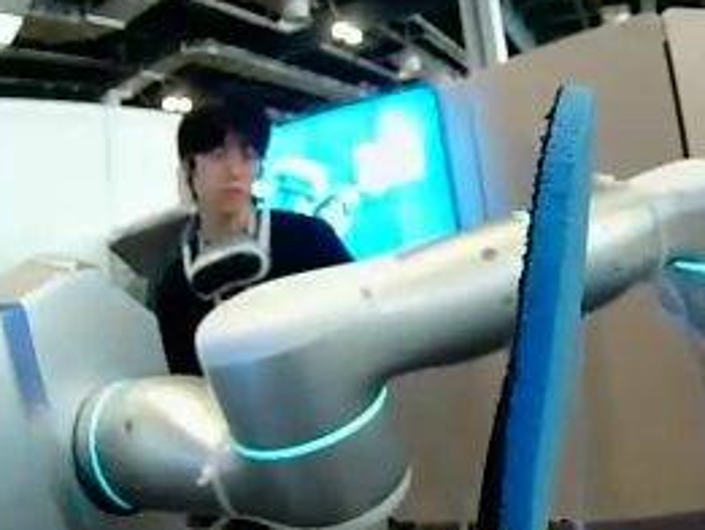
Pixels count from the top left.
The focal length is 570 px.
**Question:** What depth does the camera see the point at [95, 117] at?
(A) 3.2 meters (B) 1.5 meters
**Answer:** (A) 3.2 meters

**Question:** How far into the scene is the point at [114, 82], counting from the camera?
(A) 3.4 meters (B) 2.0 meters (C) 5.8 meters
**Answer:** (C) 5.8 meters

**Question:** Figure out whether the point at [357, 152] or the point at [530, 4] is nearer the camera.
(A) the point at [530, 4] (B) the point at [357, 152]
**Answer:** (B) the point at [357, 152]

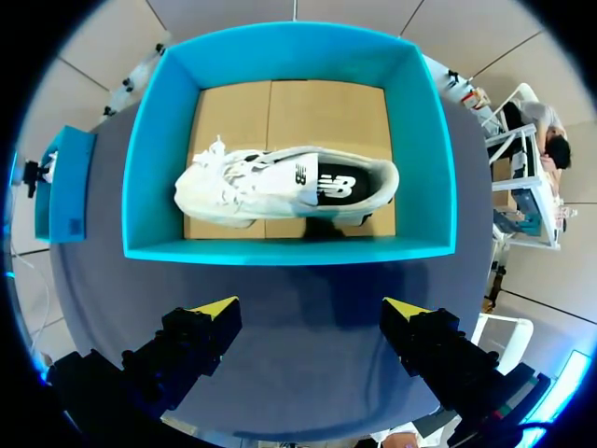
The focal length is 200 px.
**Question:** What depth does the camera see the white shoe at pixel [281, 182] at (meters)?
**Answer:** 0.2 meters

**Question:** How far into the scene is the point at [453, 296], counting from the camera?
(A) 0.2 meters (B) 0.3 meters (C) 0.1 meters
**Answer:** (B) 0.3 meters

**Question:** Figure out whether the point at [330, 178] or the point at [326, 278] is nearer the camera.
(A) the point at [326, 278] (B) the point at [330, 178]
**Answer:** (B) the point at [330, 178]

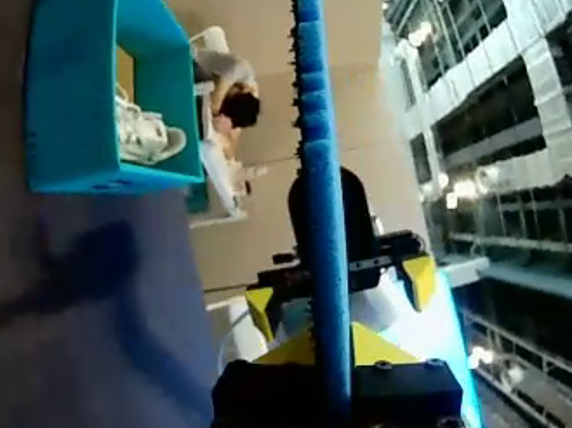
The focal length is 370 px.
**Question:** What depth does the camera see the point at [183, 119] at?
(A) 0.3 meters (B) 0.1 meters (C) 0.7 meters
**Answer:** (C) 0.7 meters

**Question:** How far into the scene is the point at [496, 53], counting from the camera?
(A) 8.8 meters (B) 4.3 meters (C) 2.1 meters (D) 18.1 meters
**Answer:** (B) 4.3 meters

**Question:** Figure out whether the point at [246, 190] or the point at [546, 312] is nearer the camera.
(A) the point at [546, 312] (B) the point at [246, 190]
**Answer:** (B) the point at [246, 190]

